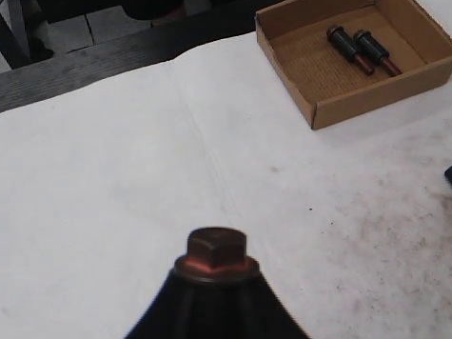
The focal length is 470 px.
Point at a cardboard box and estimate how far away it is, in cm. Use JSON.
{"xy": [383, 88], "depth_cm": 45.2}
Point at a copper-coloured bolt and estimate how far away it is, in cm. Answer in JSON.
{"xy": [217, 248], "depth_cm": 10.6}
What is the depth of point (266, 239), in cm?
41.5
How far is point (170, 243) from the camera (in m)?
0.424
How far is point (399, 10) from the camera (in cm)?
52.6
